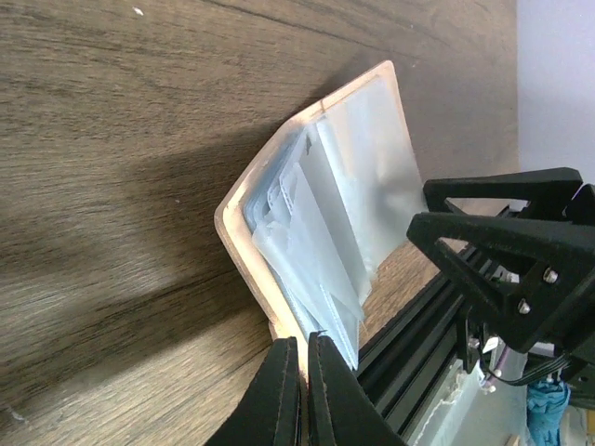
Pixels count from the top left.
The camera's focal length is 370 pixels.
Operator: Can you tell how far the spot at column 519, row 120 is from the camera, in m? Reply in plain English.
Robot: The spot at column 519, row 120 lies at roughly 0.622 metres from the camera.
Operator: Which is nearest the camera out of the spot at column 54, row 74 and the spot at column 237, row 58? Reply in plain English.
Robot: Between the spot at column 54, row 74 and the spot at column 237, row 58, the one that comes first in depth is the spot at column 54, row 74.
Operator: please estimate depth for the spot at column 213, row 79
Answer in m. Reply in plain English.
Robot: Measured from the camera, the spot at column 213, row 79 is 0.131 metres away.
